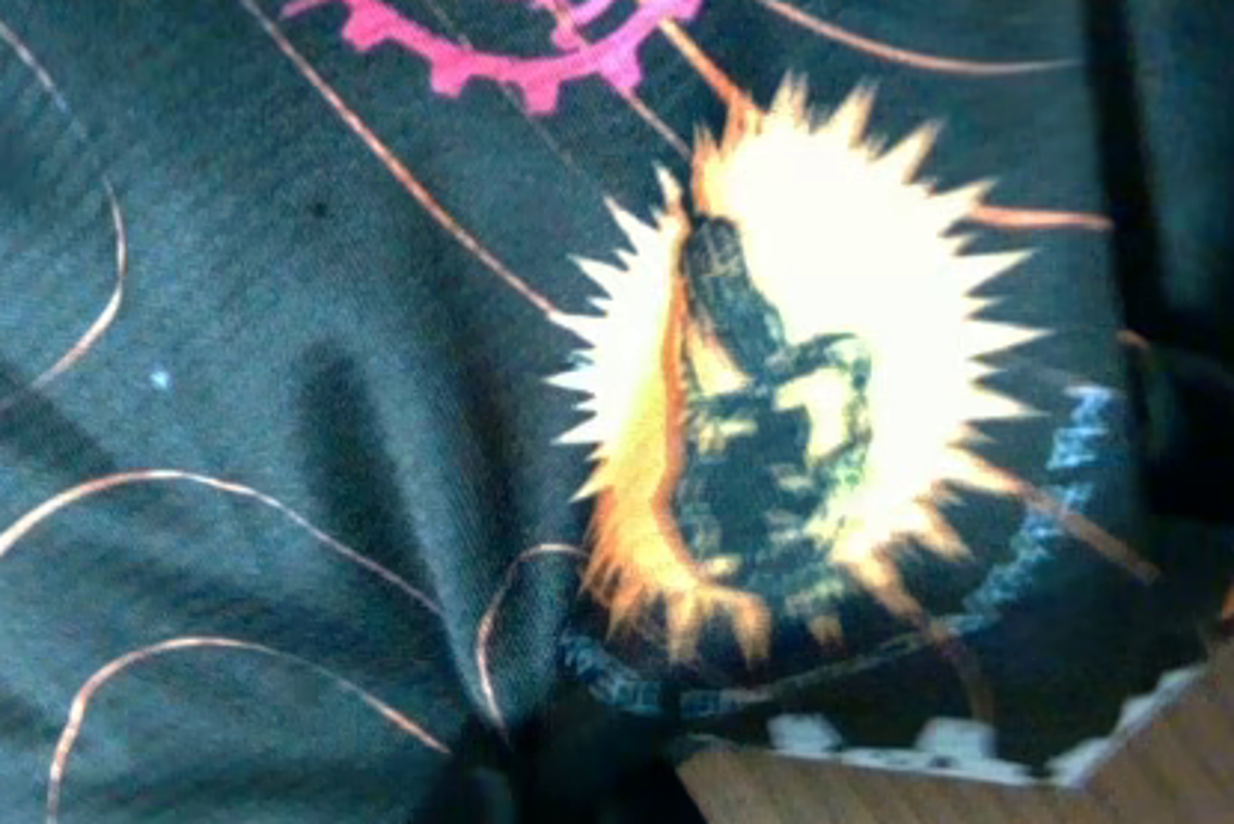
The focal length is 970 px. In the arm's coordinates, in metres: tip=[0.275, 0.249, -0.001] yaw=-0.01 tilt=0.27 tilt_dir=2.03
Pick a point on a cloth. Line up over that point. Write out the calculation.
Cloth: pixel (426, 355)
Where the gripper would land: (556, 737)
Error right in the picture ≈ -0.013 m
Error up in the picture ≈ 0.041 m
Picture right, in the arm's axes = (cos(yaw), sin(yaw)) = (cos(-0.01), sin(-0.01)) = (1.000, -0.010)
Picture up, in the arm's axes = (-sin(yaw), cos(yaw)) = (0.010, 1.000)
Move = error right × picture right + error up × picture up = -0.013 × (1.000, -0.010) + 0.041 × (0.010, 1.000) = (-0.013, 0.041) m
Goal = tip + move = (0.275, 0.249) + (-0.013, 0.041) = (0.262, 0.290) m
Distance to move = √((-0.013)² + 0.041²) = 0.043 m
Lined up already (within 0.02 m)? 0.043 ≥ 0.02, so no
